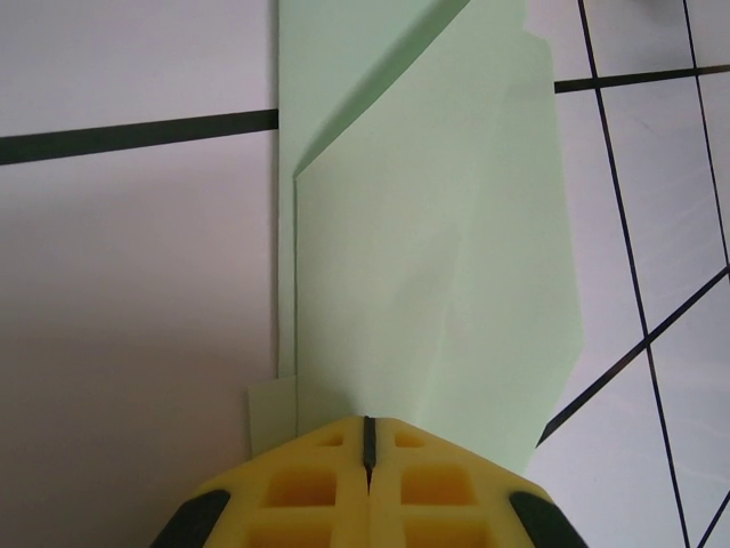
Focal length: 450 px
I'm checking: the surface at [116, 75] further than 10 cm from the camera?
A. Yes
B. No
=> B
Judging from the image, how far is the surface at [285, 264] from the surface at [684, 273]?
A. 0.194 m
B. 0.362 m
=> A
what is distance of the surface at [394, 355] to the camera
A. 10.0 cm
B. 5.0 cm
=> A
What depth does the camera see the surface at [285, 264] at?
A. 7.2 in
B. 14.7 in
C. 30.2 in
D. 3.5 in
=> D
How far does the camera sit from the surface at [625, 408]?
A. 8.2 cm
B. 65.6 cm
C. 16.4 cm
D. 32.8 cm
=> C
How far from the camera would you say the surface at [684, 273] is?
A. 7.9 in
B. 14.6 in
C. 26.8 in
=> A
